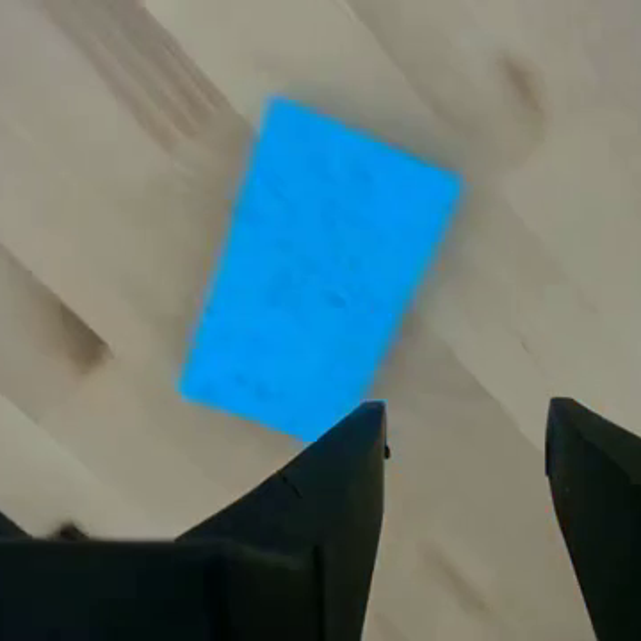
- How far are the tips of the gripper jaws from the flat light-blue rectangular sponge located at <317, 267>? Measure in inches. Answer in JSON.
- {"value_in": 3.3}
